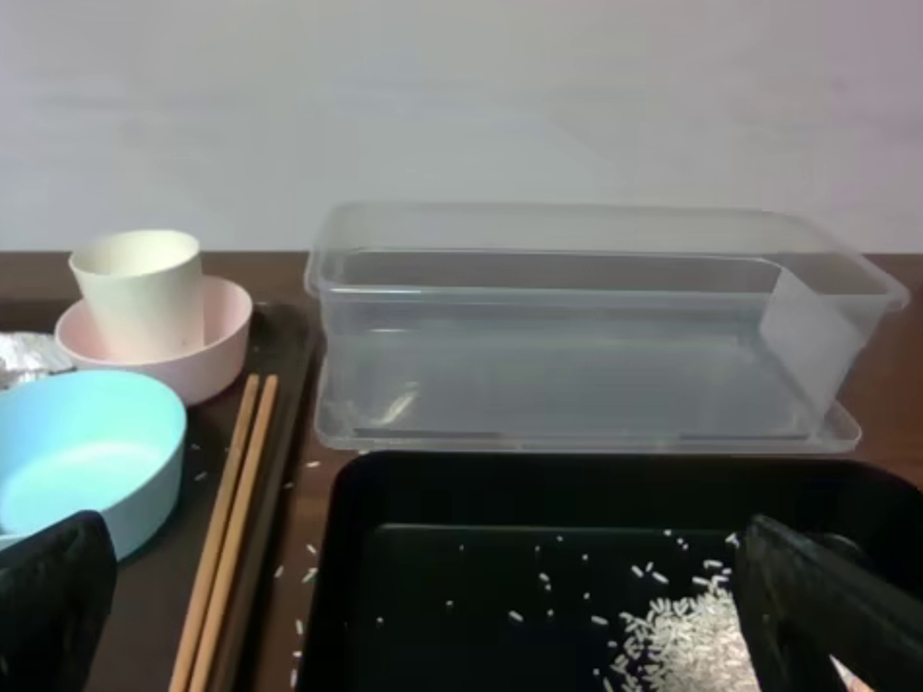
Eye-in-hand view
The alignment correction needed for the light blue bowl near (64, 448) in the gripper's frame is 19 cm left and 13 cm down.
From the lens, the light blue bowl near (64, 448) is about 34 cm away.
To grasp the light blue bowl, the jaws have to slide left.
